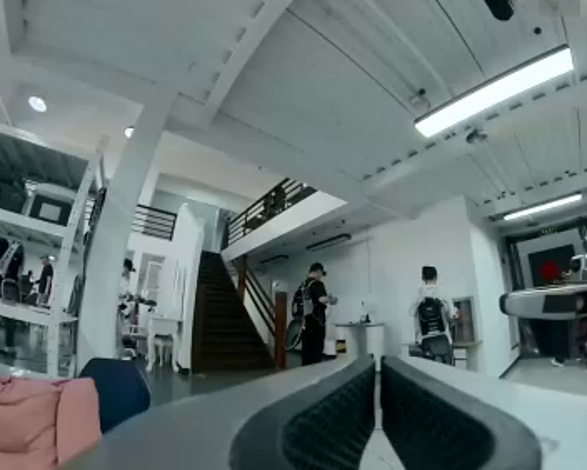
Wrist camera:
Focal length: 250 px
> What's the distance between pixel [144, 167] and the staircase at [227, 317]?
12.2 feet.
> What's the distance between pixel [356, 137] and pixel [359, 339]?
10.6 feet.
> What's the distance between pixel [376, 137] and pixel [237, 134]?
4.5 feet.
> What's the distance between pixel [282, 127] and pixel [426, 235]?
8.6 feet.
